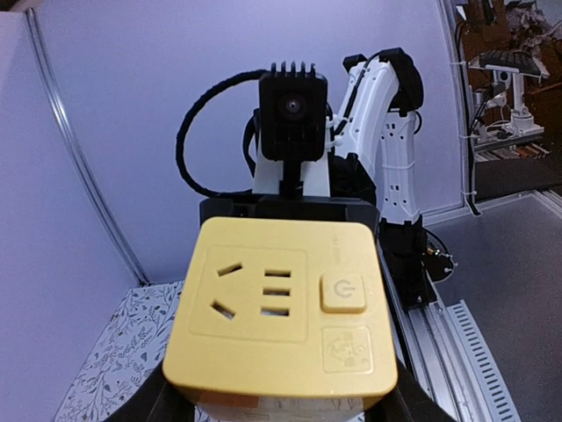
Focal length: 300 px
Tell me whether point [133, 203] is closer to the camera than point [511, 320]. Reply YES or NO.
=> NO
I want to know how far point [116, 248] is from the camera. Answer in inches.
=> 33.4 in
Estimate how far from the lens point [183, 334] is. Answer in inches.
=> 2.8 in
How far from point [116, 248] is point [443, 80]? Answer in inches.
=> 40.9 in
